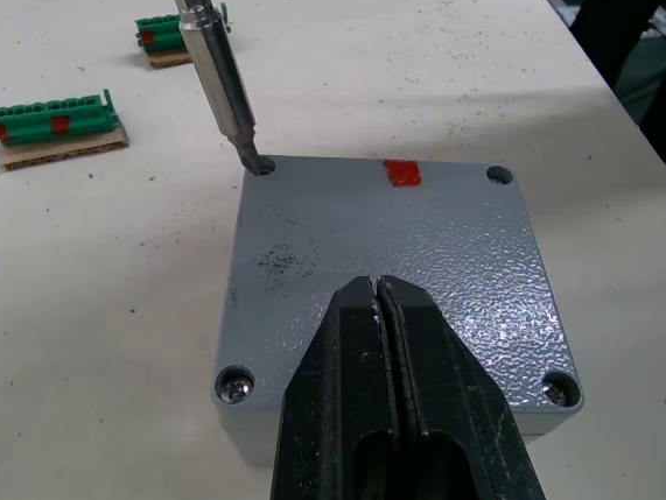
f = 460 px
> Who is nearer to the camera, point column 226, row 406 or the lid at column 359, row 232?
Point column 226, row 406.
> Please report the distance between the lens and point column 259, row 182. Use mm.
126 mm.
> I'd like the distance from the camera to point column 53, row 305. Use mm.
153 mm.
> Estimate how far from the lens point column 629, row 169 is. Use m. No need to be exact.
0.22 m.
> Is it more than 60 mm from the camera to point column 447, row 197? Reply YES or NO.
YES.
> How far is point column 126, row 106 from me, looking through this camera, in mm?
220 mm.
